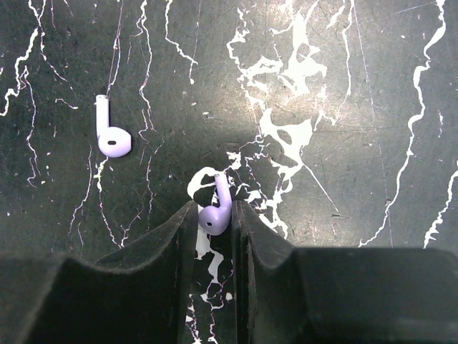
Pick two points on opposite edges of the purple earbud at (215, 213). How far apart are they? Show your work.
Real size ≈ 2.7 cm
Opposite edges: (208, 232), (228, 184)
Size in pixels = √((228 - 208)² + (232 - 184)²) = 52 px
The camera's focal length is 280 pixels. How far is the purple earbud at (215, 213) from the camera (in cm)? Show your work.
Depth = focal length × real size / size in pixels = 280 × 2.7 / 52 = 14.5 cm
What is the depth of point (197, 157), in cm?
15.1
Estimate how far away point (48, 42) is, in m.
0.148
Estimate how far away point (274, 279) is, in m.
0.047
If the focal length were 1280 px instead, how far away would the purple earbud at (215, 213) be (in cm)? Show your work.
Depth = focal length × real size / size in pixels = 1280 × 2.7 / 52 = 66.5 cm
